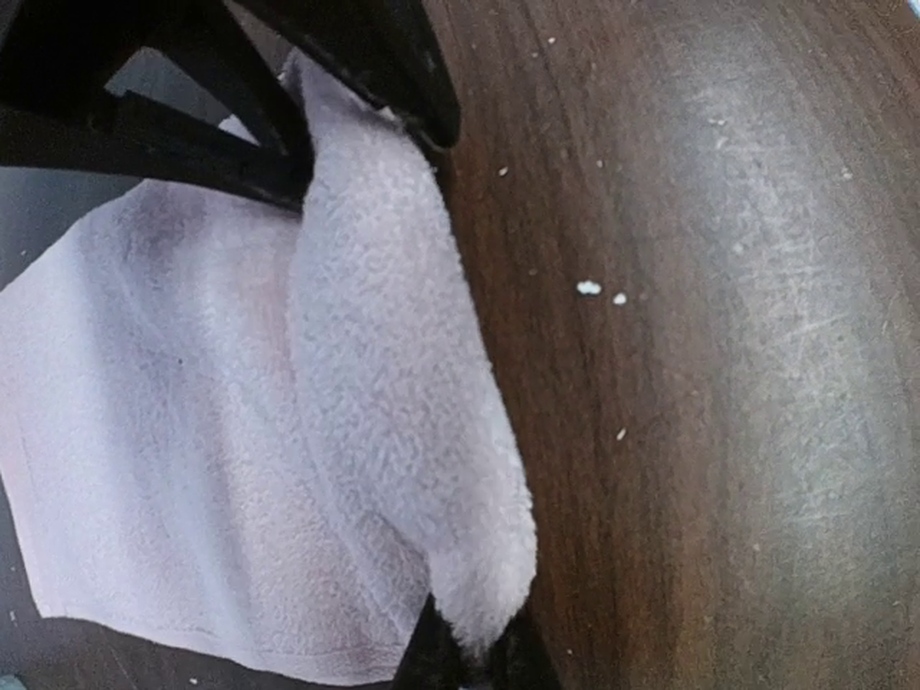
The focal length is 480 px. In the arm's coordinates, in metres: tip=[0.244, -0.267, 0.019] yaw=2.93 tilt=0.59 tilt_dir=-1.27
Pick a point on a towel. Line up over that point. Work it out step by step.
Towel: at (260, 449)
Where the gripper would land: (493, 591)
Offset right in the image ≈ -0.058 m
Offset up in the image ≈ 0.032 m
Image right, in the arm's axes = (cos(yaw), sin(yaw)) = (cos(2.93), sin(2.93)) = (-0.978, 0.210)
Image up, in the arm's axes = (-sin(yaw), cos(yaw)) = (-0.210, -0.978)
Move = offset right × image right + offset up × image up = -0.058 × (-0.978, 0.210) + 0.032 × (-0.210, -0.978) = (0.050, -0.043) m
Target = tip + move = (0.244, -0.267) + (0.050, -0.043) = (0.294, -0.310) m
Distance to move = √(0.050² + (-0.043)²) = 0.066 m
Lined up already (within 0.02 m)? 0.066 ≥ 0.02, so no
